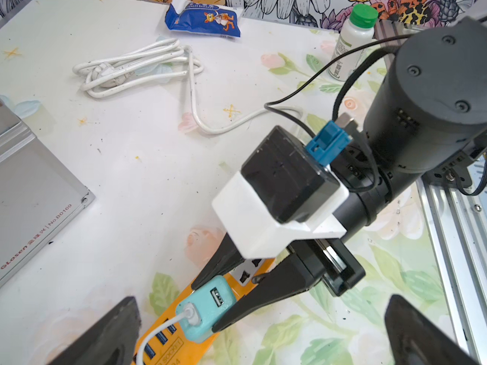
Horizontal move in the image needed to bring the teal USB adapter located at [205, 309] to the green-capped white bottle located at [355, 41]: right.
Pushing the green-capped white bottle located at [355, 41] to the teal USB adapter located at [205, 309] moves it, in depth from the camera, closer
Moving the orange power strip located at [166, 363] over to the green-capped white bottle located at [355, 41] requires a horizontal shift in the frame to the right.
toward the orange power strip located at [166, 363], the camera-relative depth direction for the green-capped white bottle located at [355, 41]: closer
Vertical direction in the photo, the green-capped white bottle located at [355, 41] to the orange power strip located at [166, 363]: down.
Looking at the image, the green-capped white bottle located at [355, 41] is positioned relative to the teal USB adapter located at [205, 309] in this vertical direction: up.
